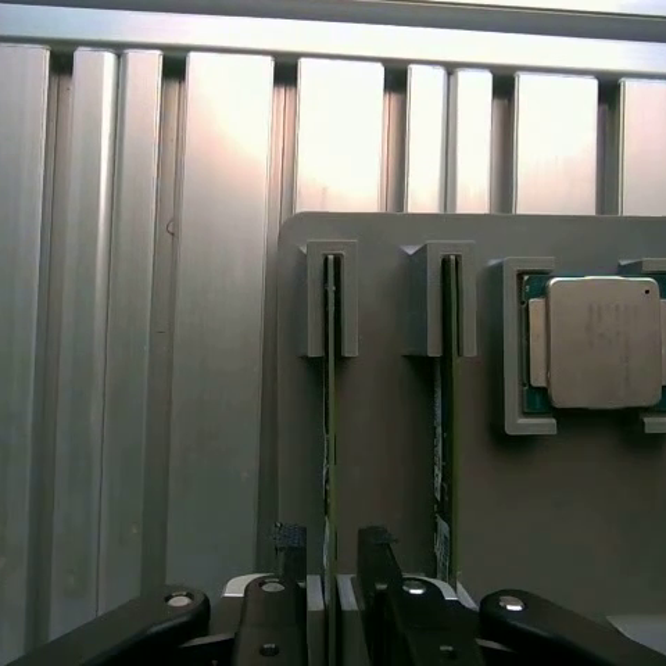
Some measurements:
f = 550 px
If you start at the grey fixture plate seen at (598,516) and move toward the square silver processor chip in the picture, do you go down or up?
up
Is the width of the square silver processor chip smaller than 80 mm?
Yep
